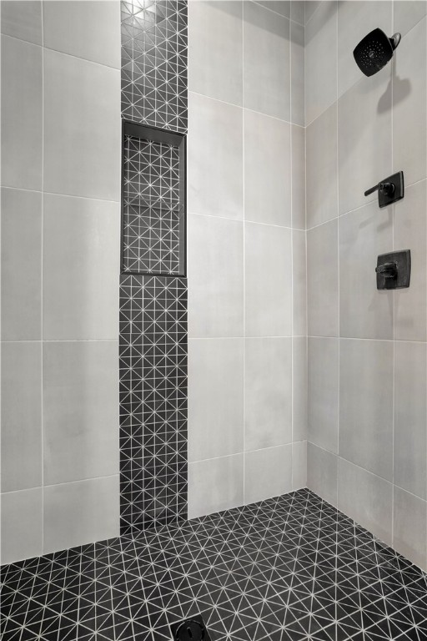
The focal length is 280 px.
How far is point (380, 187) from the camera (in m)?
1.19
